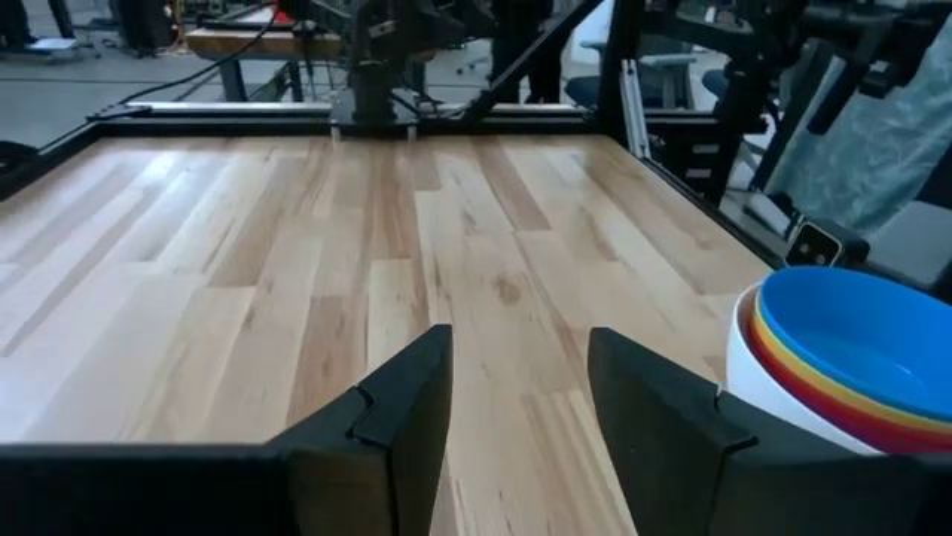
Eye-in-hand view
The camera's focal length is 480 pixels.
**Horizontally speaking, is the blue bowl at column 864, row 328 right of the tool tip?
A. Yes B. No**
A

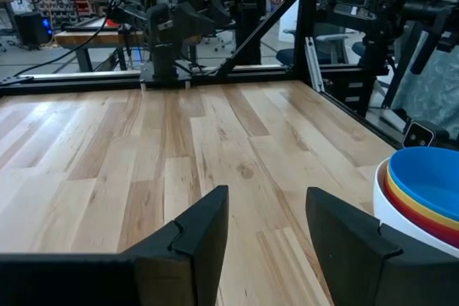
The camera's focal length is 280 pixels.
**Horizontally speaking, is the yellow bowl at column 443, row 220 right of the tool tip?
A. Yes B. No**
A

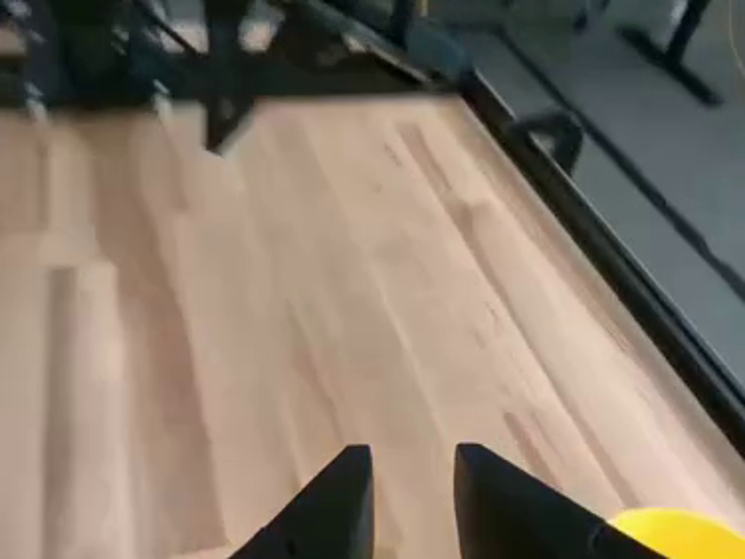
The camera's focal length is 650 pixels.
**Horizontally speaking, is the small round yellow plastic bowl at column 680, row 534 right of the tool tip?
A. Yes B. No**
A

